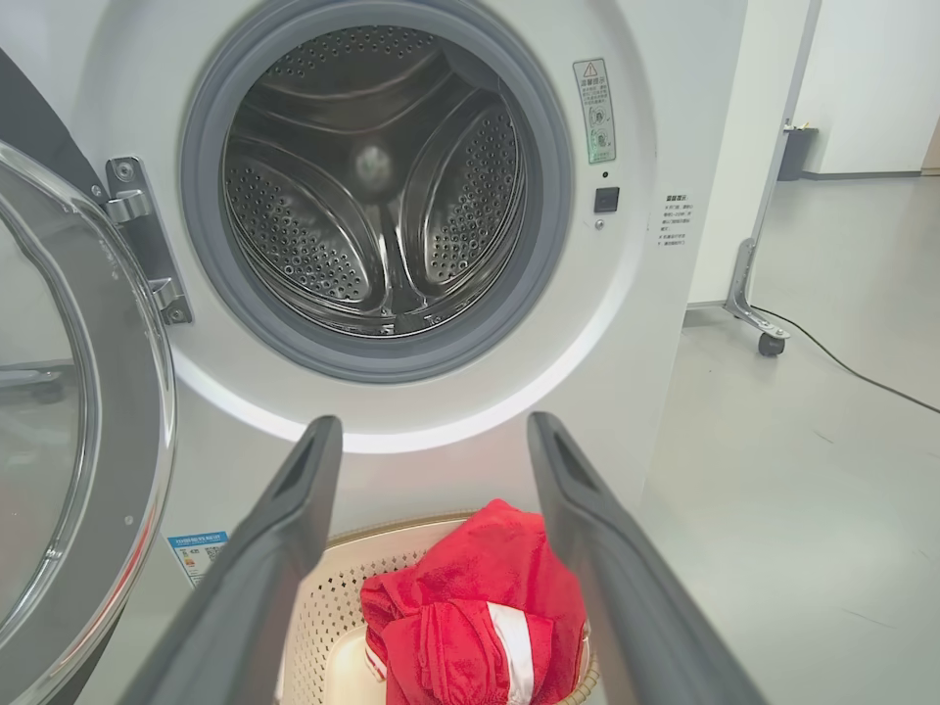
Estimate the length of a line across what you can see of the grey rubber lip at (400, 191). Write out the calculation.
Actual size ≈ 29.9 cm
Opposite edges: (181, 191), (571, 191)
Apparent size = 571 - 181 = 390 px
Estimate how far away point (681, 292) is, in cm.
42.9
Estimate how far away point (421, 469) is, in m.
0.485
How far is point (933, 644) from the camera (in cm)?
47.9
